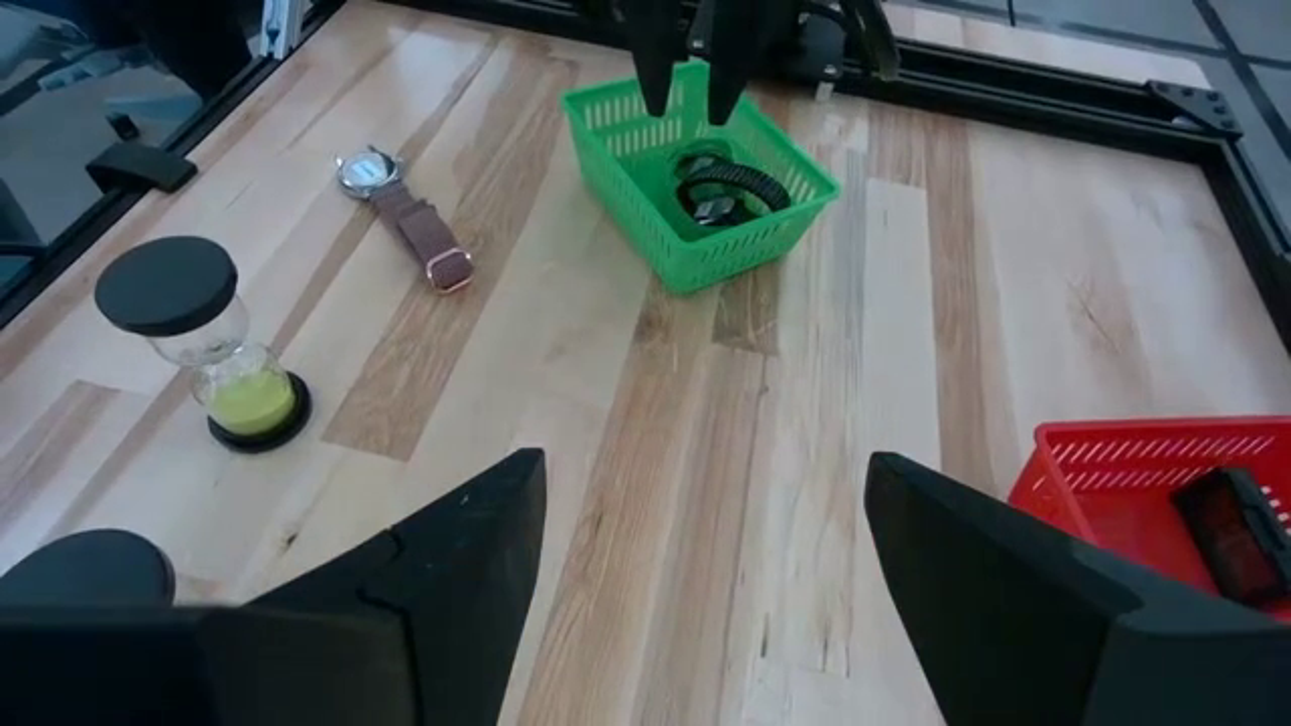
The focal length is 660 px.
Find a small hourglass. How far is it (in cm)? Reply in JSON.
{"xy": [168, 285], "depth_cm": 24.5}
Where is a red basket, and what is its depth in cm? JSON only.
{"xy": [1104, 470], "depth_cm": 32.1}
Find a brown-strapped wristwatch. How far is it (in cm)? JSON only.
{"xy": [370, 170], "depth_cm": 42.6}
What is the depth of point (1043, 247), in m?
0.453
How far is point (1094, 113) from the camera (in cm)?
53.3
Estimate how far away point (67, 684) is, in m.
0.037
